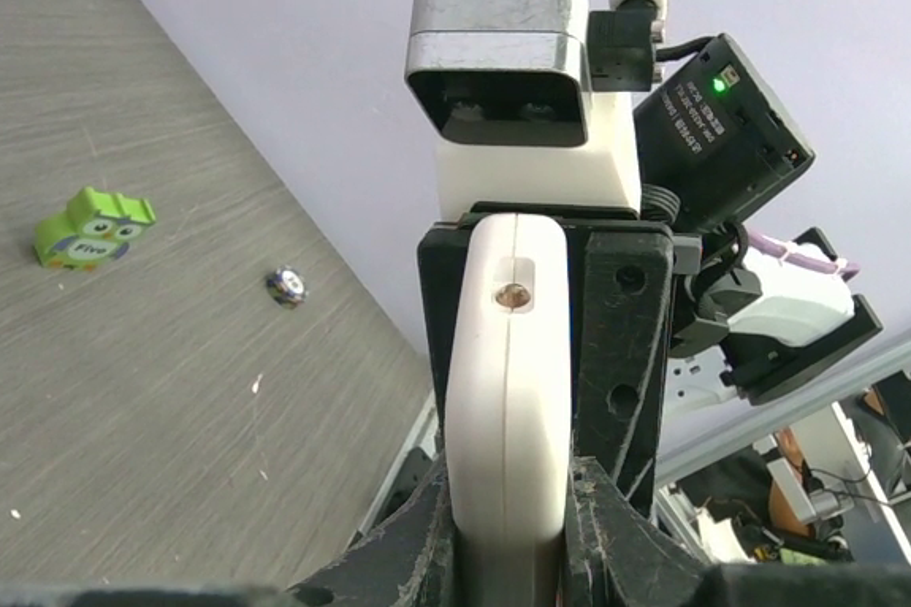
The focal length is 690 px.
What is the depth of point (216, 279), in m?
0.613
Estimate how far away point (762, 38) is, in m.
0.739
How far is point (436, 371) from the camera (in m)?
0.203
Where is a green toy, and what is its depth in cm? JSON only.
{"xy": [84, 236], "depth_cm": 45.6}
